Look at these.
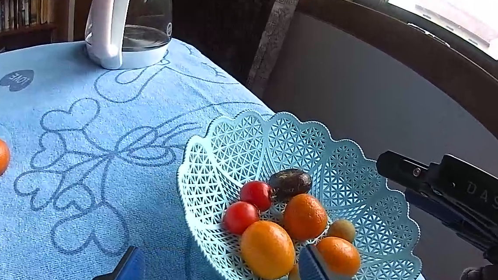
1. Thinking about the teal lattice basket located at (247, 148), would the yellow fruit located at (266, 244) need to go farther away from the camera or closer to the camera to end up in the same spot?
farther
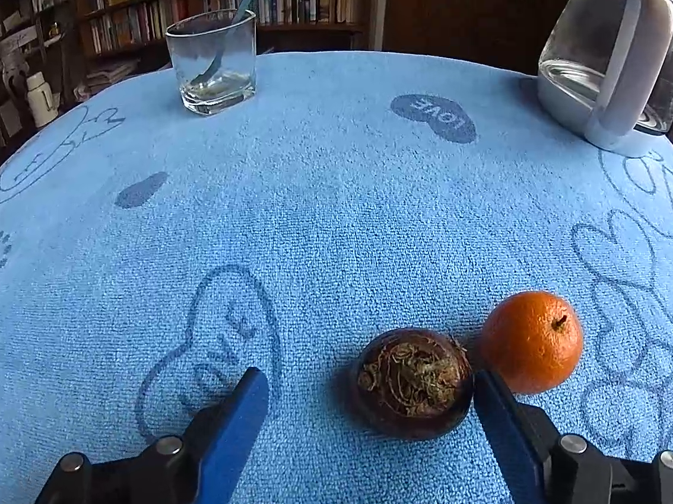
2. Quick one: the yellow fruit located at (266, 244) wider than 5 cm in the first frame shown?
No
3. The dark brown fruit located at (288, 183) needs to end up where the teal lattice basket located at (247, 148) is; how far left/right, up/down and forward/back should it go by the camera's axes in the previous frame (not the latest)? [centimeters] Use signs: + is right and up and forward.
[-3.4, +3.4, +2.9]
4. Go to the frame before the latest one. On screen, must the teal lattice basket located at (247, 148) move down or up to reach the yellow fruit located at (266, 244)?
down
